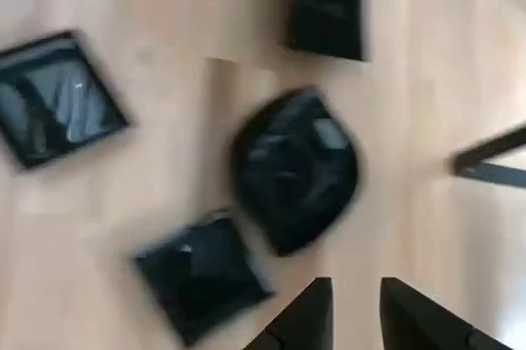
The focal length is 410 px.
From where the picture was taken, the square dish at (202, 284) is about 24 centimetres away.
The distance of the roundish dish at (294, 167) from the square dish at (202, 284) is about 9 centimetres.
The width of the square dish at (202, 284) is 6 centimetres.
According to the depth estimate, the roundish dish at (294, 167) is 25 centimetres from the camera.
